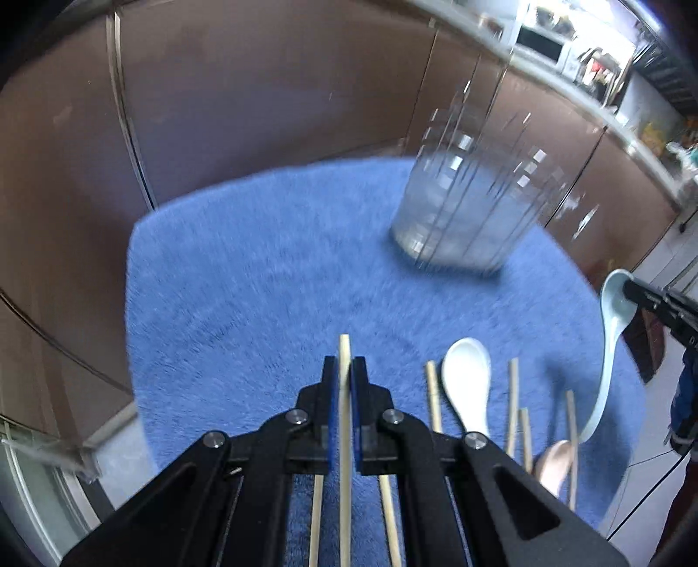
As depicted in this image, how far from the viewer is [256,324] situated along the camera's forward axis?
7.78 inches

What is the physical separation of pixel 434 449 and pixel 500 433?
0.535 ft

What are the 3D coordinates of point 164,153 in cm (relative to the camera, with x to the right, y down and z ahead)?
(-21.6, -16.8, 23.3)

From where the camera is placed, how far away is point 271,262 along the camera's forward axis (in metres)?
0.232

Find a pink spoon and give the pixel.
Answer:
(554, 462)

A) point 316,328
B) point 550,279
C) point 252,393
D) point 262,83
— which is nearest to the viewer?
point 252,393

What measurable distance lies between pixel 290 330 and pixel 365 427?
13.4 centimetres

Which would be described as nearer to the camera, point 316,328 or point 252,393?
point 252,393

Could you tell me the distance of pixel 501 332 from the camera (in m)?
0.226

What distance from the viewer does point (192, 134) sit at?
245 millimetres

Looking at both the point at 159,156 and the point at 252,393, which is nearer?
the point at 252,393

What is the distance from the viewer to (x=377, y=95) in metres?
0.405

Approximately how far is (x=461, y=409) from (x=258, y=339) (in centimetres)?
16.0

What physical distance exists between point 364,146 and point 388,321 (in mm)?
435

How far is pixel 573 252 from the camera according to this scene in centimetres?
82.2

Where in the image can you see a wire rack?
(467, 218)

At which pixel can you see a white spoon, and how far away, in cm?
(469, 388), 17.9 cm

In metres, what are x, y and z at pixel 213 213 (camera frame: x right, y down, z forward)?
(-0.144, -0.087, 0.259)

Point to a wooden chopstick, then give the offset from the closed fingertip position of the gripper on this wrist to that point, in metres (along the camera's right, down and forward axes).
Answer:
[345,419], offset (0.000, 0.023, -0.016)

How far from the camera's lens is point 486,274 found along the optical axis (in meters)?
0.266

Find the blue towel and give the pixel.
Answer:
[262, 271]

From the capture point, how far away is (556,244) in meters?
0.343
